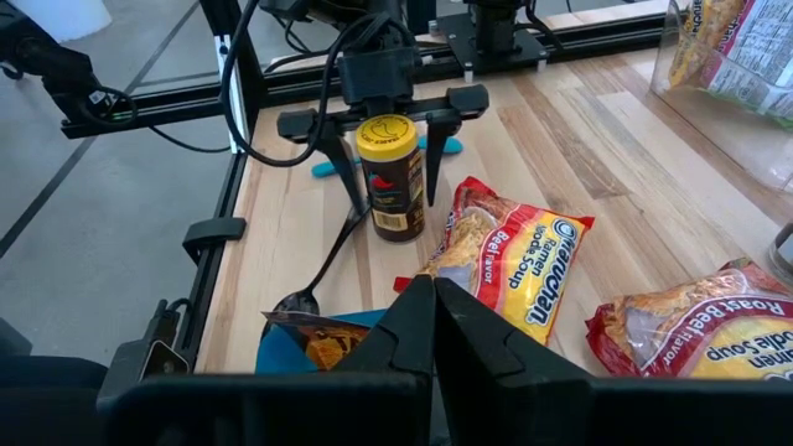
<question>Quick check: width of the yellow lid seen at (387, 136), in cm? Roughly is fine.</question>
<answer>I'd estimate 5 cm.</answer>
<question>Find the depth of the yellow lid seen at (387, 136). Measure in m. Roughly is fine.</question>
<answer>The depth is 0.31 m.</answer>
